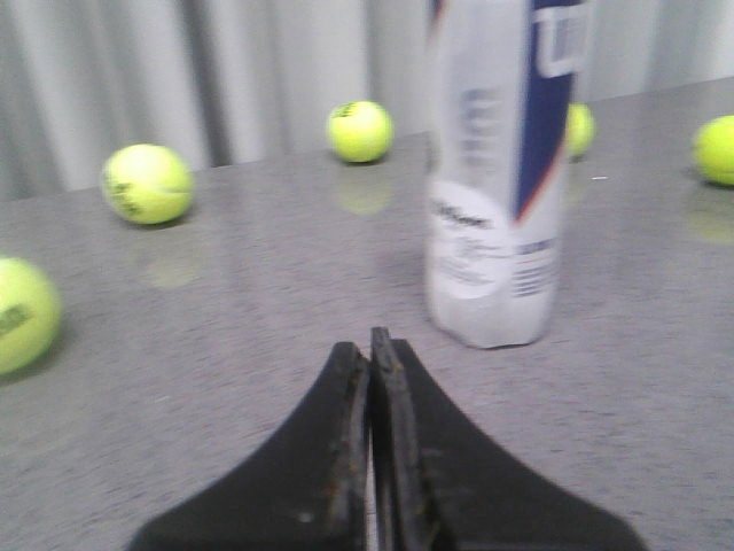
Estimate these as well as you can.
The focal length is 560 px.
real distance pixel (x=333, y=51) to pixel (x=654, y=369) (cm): 49.1
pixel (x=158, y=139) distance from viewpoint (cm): 60.9
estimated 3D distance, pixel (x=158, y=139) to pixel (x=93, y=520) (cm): 44.9
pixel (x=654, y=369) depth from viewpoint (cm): 30.9
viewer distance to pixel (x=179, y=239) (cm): 47.3
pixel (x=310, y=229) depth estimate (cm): 48.1
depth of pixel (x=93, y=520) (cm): 24.1
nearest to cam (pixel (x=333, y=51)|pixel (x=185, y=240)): pixel (x=185, y=240)
